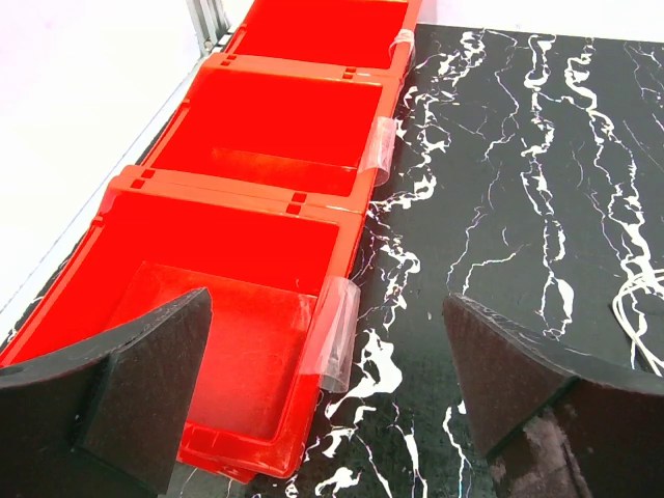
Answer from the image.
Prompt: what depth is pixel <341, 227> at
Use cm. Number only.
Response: 19.5

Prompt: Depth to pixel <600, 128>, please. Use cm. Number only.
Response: 34.8

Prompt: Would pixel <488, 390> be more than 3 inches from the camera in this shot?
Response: Yes.

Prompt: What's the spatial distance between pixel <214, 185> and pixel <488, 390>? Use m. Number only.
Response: 0.169

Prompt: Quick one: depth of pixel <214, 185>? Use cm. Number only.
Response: 21.8

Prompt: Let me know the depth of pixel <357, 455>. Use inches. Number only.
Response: 8.2

